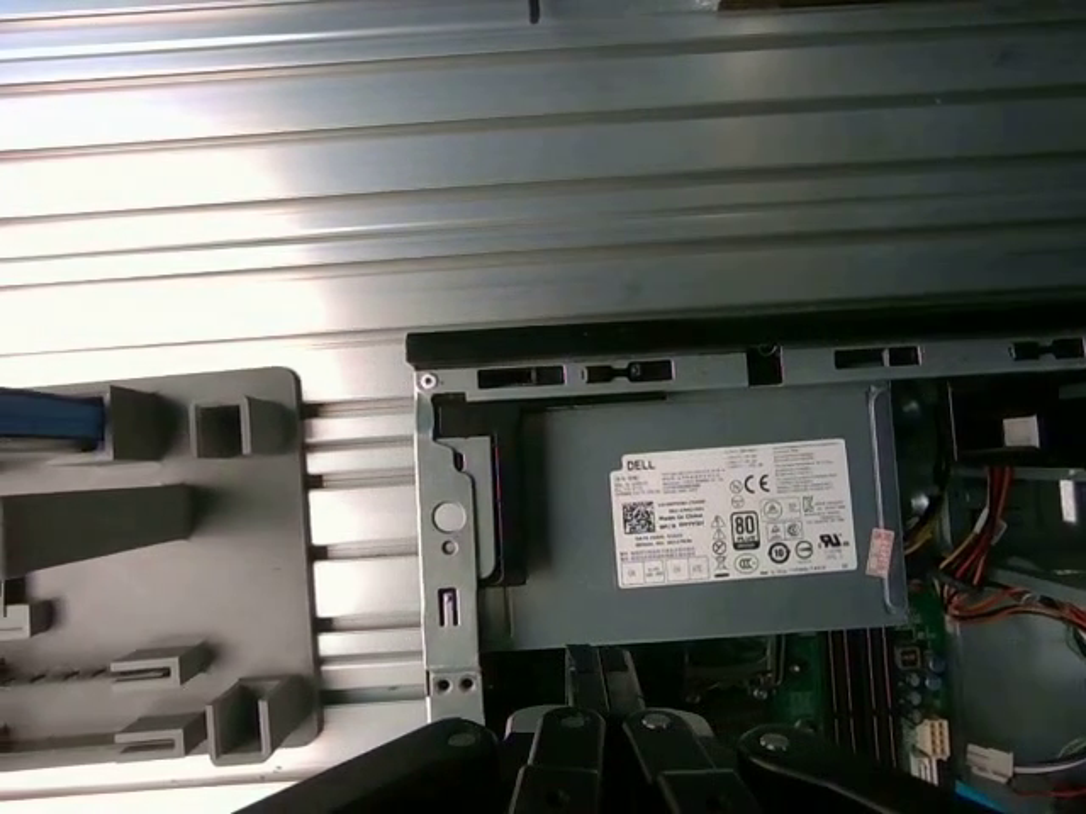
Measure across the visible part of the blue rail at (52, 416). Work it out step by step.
True span: about 2.1 cm
Endpoints: (50, 439), (54, 394)
Span in pixels = sqrt((54 - 50)^2 + (439 - 394)^2) = 45 px
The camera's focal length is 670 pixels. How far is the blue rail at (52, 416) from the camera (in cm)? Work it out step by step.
Distance from the camera = focal length * true span / span in pixels = 670 * 2.1 / 45 = 31.3 cm
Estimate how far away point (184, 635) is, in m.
0.36
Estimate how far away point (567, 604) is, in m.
0.21
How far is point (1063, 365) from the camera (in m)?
0.21
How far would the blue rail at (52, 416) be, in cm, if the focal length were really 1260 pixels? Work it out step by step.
Distance from the camera = focal length * true span / span in pixels = 1260 * 2.1 / 45 = 58.8 cm
